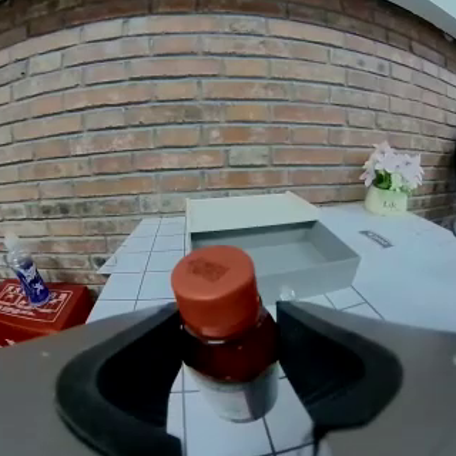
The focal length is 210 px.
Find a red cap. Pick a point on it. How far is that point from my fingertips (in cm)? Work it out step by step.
Where the fingertips would meet: at (236, 297), depth ≈ 11.0 cm
Red cap: at (214, 287), depth ≈ 6.7 cm
Ahead = object depth − fingertip depth = 6.7 − 11.0 = -4.3 cm
Right of the fingertips ≈ -1.0 cm
Down from the fingertips ≈ -2.4 cm
Straight-line distance = √(ahead² + right² + down²) = √((-4.3)² + (-1.0)² + (-2.4)²) = 5.0 cm
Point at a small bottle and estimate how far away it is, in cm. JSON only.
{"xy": [227, 327], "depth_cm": 6.7}
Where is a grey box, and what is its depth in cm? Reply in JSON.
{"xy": [299, 257], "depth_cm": 36.9}
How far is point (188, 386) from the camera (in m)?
0.166
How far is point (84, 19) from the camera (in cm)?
41.2
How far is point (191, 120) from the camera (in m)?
0.526
